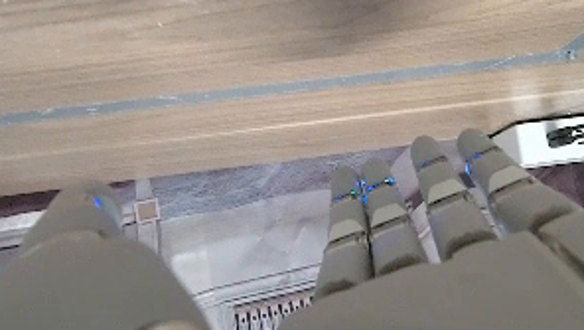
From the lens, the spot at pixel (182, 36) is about 0.202 metres away.
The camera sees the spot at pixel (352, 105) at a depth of 0.346 metres.
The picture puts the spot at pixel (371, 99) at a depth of 0.341 metres.
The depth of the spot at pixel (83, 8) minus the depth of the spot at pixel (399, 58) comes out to -0.084 metres.
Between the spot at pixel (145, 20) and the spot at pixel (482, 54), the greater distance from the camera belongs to the spot at pixel (482, 54).
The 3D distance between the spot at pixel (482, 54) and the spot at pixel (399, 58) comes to 0.057 metres.
